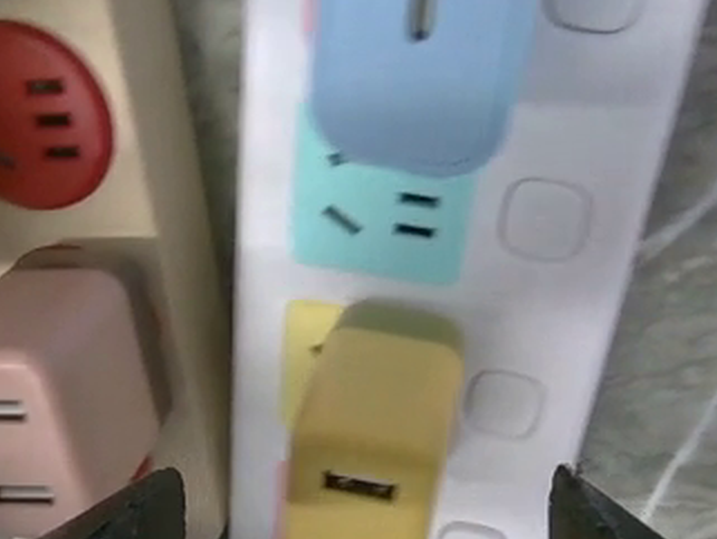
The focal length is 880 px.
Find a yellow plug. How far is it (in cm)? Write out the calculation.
Location: (369, 448)
Endpoints: (293, 436), (441, 470)
Apparent size = sqrt((441 - 293)^2 + (470 - 436)^2) = 152 px
Physical size: about 2.5 cm
Distance = focal length * physical size / apparent size = 880 * 2.5 / 152 = 14.5 cm
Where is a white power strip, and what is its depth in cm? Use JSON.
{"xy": [613, 142], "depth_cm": 15.7}
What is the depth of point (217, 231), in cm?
20.9
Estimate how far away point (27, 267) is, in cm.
18.3
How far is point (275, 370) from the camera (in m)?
0.192
